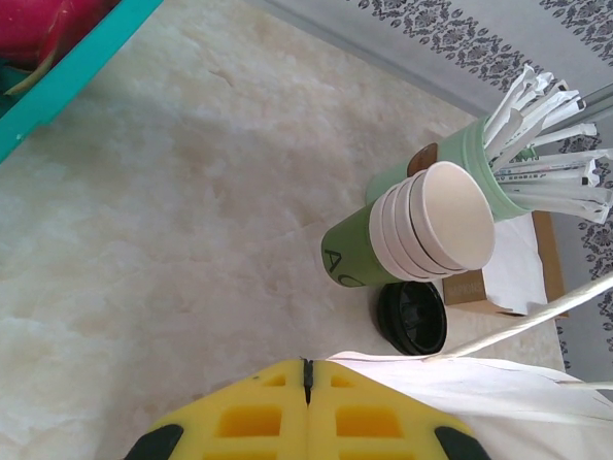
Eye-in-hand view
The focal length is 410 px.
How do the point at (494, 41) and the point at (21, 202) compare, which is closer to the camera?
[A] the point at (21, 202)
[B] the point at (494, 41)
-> [A] the point at (21, 202)
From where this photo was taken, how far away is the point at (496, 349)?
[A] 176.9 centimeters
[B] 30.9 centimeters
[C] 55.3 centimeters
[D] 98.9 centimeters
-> [C] 55.3 centimeters
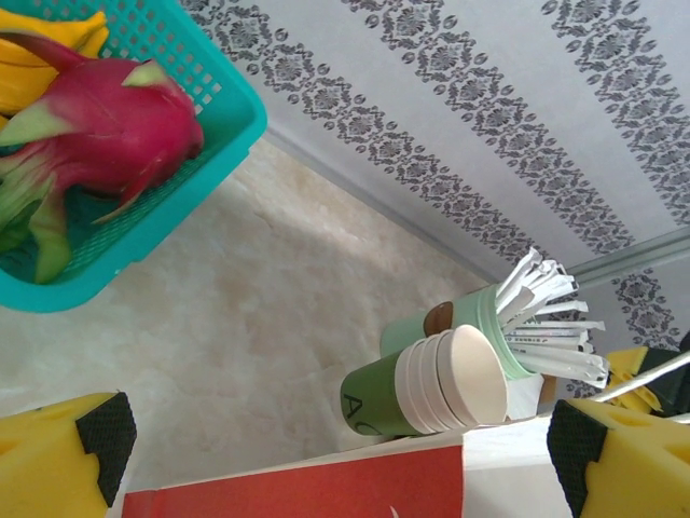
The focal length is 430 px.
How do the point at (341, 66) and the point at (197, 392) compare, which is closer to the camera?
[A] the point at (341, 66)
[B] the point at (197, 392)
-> [B] the point at (197, 392)
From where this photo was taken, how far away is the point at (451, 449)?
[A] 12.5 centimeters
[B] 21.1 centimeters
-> [A] 12.5 centimeters
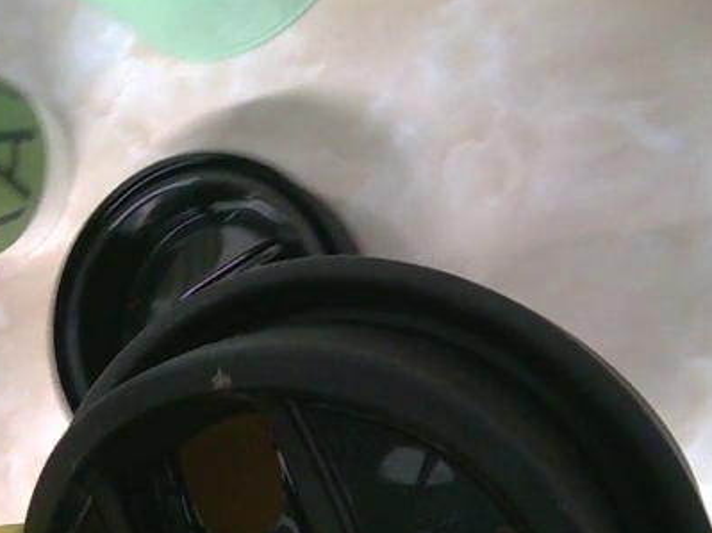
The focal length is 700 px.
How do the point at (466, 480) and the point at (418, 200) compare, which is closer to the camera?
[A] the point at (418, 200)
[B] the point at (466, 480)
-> [B] the point at (466, 480)
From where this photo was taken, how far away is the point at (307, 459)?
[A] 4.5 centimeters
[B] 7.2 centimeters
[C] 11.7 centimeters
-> [B] 7.2 centimeters
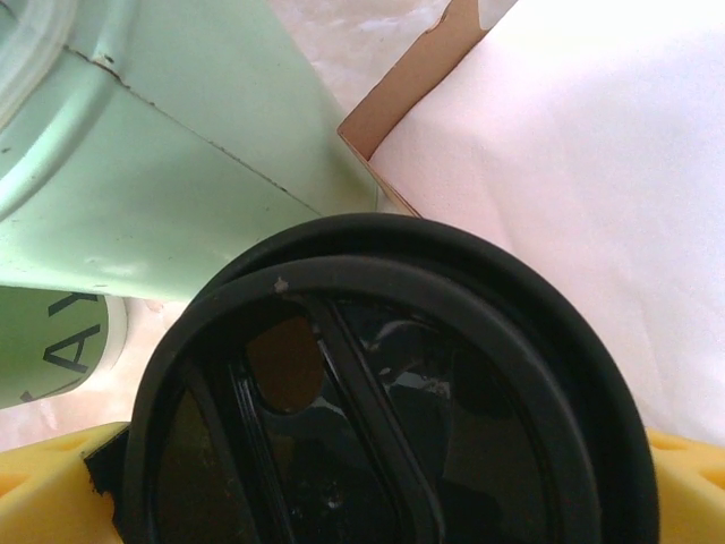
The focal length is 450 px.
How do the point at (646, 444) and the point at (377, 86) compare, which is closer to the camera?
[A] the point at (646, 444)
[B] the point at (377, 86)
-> [A] the point at (646, 444)
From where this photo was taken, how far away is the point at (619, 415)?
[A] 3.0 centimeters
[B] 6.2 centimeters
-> [B] 6.2 centimeters
